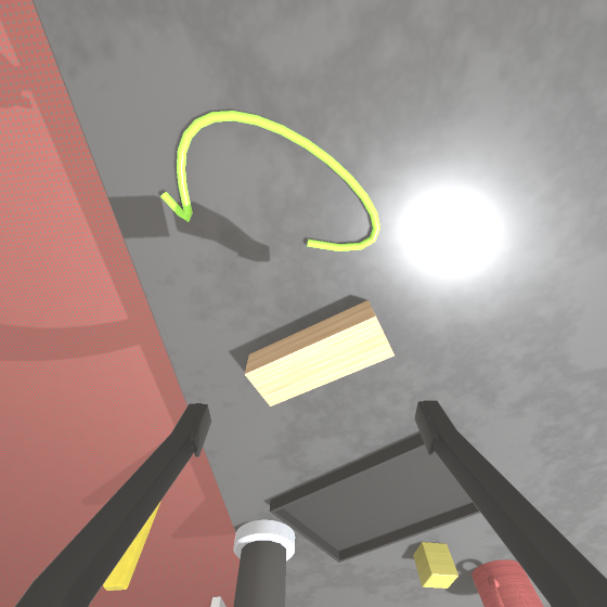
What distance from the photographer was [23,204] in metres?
1.114

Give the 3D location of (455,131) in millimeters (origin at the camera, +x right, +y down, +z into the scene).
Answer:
(108, -121, 212)

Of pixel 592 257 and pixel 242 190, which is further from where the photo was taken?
pixel 592 257

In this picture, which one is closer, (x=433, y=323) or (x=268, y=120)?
(x=268, y=120)

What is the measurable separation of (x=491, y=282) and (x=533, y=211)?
0.206ft

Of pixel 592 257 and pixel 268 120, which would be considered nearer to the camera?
pixel 268 120

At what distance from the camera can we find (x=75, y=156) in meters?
1.045

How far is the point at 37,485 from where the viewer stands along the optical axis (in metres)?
1.882

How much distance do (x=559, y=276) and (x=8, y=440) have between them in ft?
8.204

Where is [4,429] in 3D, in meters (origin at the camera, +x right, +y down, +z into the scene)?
(-1.644, 0.695, 1.654)

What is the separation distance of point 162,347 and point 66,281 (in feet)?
1.542

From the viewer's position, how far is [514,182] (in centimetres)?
22.9

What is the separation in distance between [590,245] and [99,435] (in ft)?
7.036

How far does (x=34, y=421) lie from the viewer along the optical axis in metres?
1.627

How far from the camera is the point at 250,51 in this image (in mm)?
190

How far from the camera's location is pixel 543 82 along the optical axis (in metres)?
0.200

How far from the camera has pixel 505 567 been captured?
0.492 m

